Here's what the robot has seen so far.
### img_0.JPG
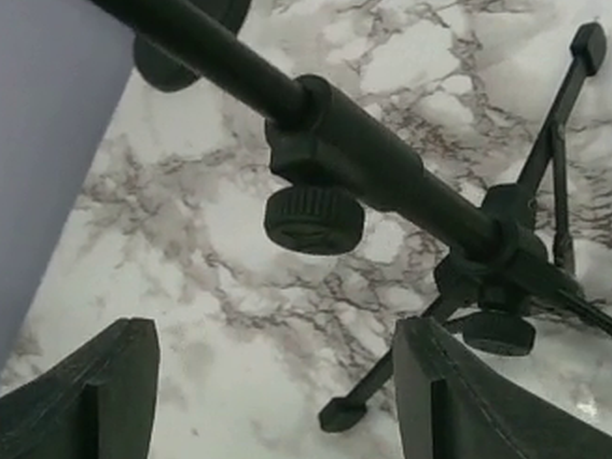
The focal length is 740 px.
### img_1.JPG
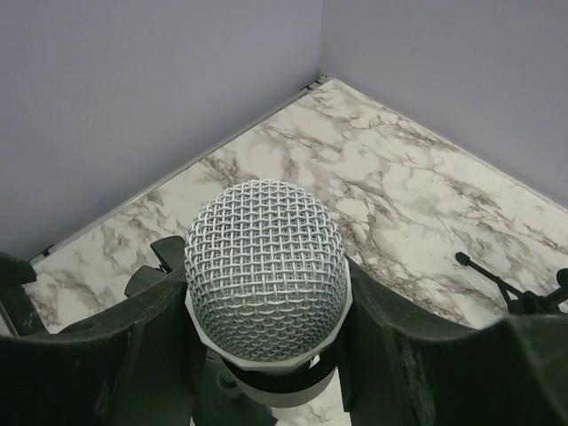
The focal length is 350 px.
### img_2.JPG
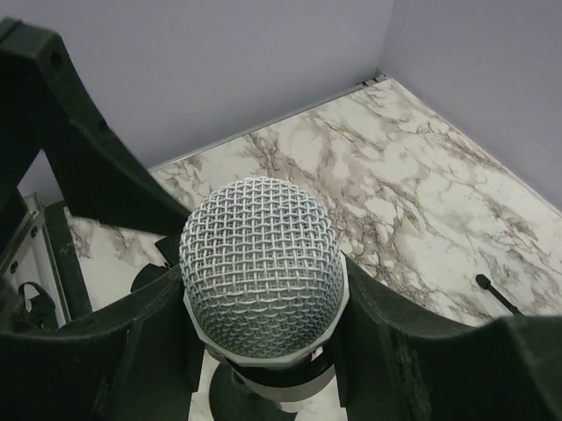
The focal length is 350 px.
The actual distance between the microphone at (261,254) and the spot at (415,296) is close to 17.8 inches.
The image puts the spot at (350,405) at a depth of 4.1 inches.
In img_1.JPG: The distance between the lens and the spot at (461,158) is 25.2 inches.
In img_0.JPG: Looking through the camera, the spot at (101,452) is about 4.2 inches away.
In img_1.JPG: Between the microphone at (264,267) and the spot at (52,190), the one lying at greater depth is the spot at (52,190).
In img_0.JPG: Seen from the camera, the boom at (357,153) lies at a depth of 6.4 inches.
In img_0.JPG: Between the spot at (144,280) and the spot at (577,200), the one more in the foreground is the spot at (577,200).
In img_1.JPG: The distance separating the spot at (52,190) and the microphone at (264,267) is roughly 21.6 inches.
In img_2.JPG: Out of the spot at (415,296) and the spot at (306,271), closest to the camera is the spot at (306,271).
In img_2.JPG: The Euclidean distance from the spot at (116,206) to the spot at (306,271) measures 5.1 inches.
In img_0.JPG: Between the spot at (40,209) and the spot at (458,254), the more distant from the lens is the spot at (40,209).
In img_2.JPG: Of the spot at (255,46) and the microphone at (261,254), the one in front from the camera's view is the microphone at (261,254).
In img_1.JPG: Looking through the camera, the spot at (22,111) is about 16.8 inches away.
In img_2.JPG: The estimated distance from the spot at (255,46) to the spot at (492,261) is 20.2 inches.
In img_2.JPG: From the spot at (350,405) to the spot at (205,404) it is 14.4 inches.
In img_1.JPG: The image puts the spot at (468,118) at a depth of 24.4 inches.
